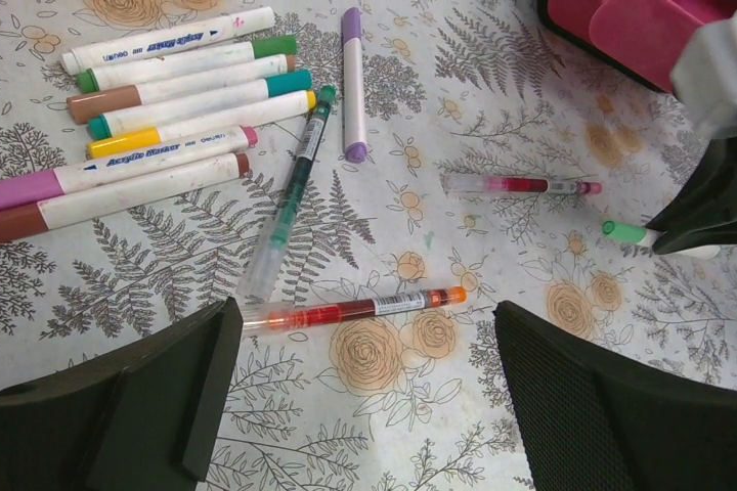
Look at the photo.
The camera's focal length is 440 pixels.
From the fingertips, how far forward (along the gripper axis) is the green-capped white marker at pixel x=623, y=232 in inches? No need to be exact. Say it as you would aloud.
five inches
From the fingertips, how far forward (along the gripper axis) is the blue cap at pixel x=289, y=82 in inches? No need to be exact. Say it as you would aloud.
six inches
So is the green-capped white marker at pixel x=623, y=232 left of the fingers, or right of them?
right
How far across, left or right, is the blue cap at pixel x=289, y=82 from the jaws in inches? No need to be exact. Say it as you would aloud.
left by two inches
